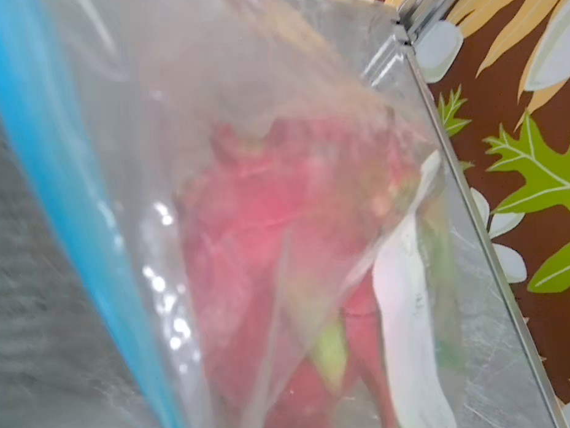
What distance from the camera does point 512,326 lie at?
363 mm

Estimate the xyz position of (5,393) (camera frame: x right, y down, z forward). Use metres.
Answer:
(-0.142, 0.085, 0.183)

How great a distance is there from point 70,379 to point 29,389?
0.020 m

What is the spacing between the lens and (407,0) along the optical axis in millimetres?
534

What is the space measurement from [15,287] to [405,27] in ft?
1.656

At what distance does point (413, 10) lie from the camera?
53.2 cm

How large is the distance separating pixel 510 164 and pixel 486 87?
3.23 inches

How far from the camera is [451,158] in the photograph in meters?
0.452

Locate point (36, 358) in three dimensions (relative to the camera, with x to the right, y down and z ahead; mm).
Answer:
(-133, 72, 196)

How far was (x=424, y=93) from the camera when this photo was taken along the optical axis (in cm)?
47.5

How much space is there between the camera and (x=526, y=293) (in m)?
0.442

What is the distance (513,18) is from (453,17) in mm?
76

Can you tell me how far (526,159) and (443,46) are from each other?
0.167 m

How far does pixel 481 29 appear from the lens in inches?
19.45

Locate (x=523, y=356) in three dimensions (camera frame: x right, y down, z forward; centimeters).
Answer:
(18.4, 10.7, 35.4)

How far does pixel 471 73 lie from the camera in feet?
1.650

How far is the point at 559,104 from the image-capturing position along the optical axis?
1.390ft

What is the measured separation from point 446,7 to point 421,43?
4.4 centimetres
